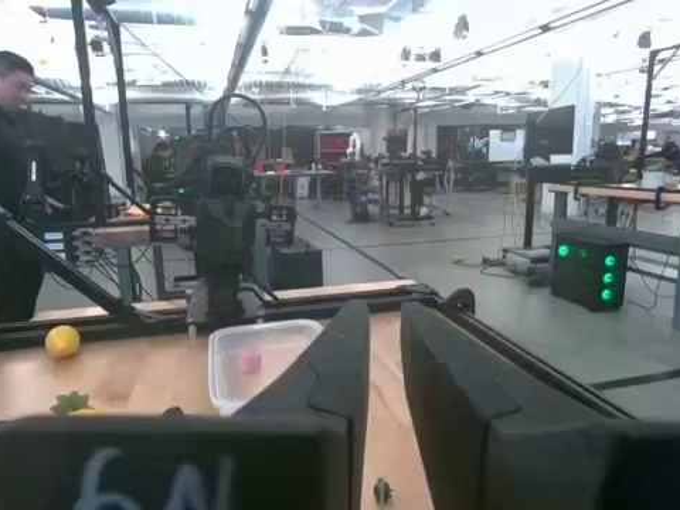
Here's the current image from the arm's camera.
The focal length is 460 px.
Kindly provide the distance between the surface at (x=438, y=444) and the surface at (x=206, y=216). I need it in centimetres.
56.2 centimetres
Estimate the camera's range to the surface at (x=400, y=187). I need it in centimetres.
537.5 centimetres
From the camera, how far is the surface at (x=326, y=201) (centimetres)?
534.0 centimetres
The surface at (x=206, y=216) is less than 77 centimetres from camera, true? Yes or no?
yes
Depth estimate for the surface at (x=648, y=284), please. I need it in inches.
137.3 inches
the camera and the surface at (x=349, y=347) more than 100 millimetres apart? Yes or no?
no
